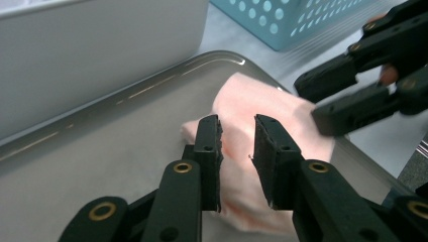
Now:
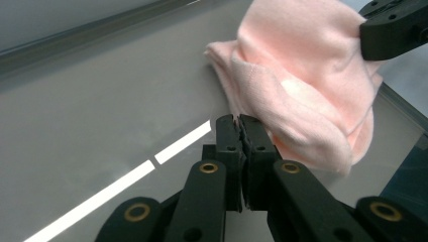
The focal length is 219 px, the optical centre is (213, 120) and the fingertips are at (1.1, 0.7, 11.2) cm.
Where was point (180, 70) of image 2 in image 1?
[157, 145]
